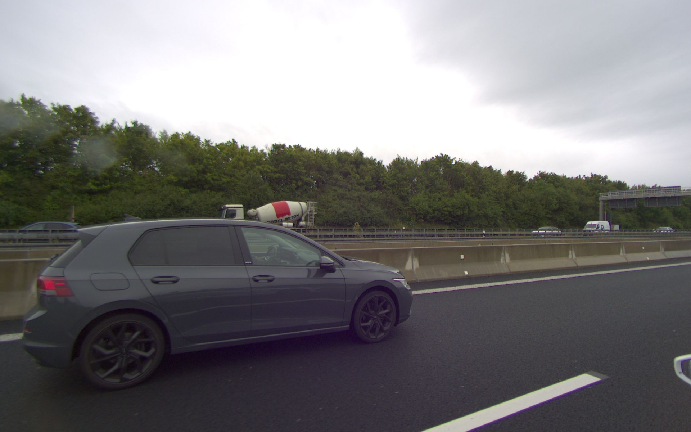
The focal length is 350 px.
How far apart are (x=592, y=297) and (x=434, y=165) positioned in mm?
56056

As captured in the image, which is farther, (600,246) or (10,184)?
(10,184)

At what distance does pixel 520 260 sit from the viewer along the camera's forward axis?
1082 centimetres

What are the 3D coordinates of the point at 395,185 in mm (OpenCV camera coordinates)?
(7842, -5158, 58251)

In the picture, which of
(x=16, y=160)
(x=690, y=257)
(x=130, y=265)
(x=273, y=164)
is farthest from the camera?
(x=273, y=164)

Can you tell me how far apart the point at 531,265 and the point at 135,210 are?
37890 mm

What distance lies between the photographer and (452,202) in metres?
58.9

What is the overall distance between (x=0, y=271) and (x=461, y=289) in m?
7.17

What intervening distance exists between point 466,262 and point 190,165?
38.5 meters

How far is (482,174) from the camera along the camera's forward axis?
217 ft

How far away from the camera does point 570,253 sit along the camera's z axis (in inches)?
484

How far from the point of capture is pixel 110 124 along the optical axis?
4074cm

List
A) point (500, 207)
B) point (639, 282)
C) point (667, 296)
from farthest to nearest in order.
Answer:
point (500, 207), point (639, 282), point (667, 296)

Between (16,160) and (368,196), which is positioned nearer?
(16,160)

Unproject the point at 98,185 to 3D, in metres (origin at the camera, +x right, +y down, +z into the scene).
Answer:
(-26.19, -3.31, 37.16)

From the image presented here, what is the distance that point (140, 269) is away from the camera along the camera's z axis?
317 centimetres

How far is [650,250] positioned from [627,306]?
1203cm

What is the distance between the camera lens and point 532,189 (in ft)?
232

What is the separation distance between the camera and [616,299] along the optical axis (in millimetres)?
6803

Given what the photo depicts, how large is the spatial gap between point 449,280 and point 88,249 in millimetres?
7196

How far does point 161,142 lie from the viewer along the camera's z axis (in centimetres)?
4504

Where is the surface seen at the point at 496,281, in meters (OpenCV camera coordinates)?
(3.61, 1.47, 8.63)

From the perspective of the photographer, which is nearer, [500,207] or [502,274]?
[502,274]
